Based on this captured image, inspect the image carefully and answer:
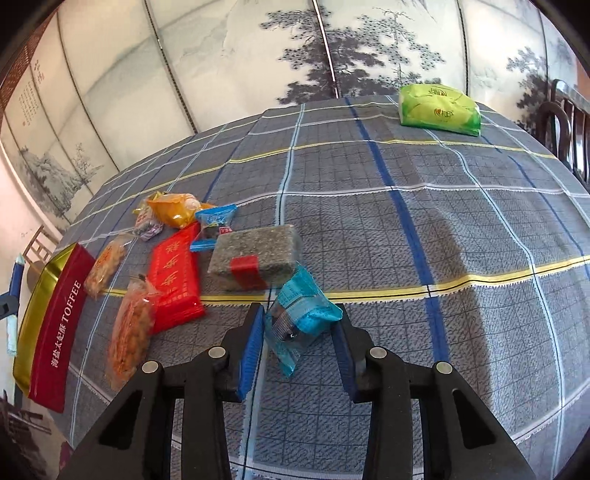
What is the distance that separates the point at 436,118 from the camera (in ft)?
0.802

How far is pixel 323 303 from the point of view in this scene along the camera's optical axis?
101 mm

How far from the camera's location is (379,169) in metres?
0.217

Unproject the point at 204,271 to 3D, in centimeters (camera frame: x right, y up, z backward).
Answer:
(-7.6, -1.7, -17.7)

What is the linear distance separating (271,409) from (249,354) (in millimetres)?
52

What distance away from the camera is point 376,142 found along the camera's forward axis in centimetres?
25.9

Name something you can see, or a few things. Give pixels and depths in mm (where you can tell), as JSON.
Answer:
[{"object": "grey plaid cloth", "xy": [443, 222], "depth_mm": 152}, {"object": "blue-wrapped snack", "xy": [301, 318], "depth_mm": 98}, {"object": "green tissue pack", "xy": [439, 105], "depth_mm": 233}, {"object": "orange-yellow packet", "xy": [175, 209], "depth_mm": 201}, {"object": "red band", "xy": [254, 259]}]

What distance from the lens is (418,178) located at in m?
0.193

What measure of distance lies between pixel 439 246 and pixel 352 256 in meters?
0.066

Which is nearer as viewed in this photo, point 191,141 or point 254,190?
point 254,190

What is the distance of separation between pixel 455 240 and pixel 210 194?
0.264 metres

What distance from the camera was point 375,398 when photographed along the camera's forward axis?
5.8 cm

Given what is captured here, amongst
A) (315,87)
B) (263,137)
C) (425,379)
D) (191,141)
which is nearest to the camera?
(425,379)

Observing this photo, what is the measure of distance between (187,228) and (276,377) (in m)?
0.165

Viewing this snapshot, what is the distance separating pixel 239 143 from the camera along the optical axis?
0.363 meters

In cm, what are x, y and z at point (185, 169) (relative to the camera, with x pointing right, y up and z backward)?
(-20.1, 14.7, -35.9)

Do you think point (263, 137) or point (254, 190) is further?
point (263, 137)

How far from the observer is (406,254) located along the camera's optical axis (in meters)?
0.144
